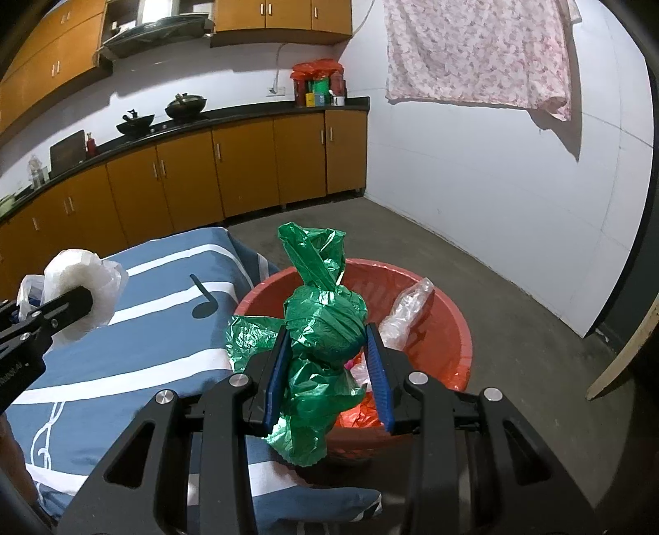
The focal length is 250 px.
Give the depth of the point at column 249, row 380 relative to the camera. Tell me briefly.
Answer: About 7.5 centimetres.
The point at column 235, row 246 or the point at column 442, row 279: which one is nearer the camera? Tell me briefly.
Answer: Closer: the point at column 235, row 246
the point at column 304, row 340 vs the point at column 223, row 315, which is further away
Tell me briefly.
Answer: The point at column 223, row 315 is deeper.
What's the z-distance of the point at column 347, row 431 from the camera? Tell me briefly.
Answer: Maybe 16.6 centimetres.
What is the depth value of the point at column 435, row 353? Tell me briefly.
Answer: 28.0 centimetres, roughly.
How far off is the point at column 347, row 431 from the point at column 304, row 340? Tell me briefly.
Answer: It comes to 12.3 centimetres.
